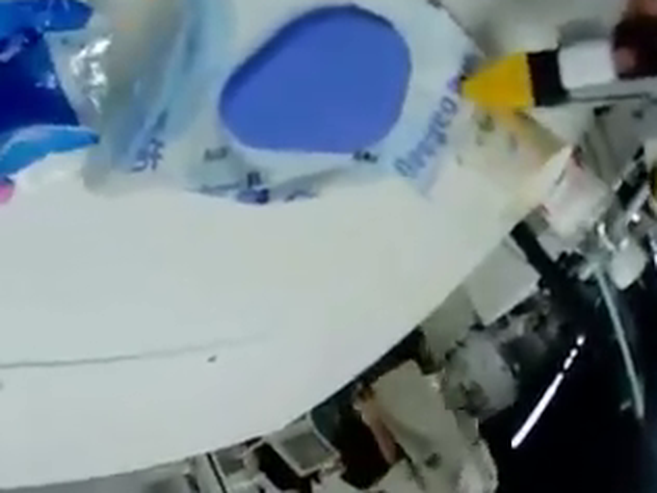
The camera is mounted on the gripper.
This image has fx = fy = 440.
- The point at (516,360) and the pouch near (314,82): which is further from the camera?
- In terms of distance to the camera, between the point at (516,360) and the pouch near (314,82) the larger belongs to the point at (516,360).
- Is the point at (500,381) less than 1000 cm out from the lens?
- Yes
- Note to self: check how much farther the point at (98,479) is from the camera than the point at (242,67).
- The depth offset of the point at (98,479) relative to the point at (242,67) is 82.9 cm.
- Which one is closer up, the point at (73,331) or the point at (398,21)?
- Out of the point at (73,331) and the point at (398,21), closest to the camera is the point at (398,21).
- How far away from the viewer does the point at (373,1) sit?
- The camera is separated from the point at (373,1) by 16.5 cm.
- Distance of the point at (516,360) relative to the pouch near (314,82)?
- The segment joining the pouch near (314,82) and the point at (516,360) has a length of 588.6 cm.
